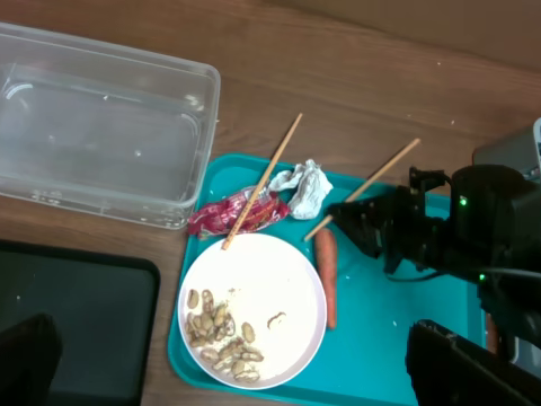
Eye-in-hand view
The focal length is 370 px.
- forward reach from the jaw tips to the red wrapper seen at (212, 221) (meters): 0.344
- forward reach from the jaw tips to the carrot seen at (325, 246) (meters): 0.337
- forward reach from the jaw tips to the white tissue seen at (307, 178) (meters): 0.370
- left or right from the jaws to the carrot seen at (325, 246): right
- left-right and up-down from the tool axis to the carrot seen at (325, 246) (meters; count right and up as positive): [0.119, -0.189]
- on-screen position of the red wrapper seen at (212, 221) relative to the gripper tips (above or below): above
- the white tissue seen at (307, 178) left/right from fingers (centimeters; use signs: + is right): 9.4
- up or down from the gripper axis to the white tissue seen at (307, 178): down
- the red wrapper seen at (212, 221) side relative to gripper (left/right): left
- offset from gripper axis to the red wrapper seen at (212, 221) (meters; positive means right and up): [-0.028, -0.156]
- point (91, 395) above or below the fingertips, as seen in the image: below
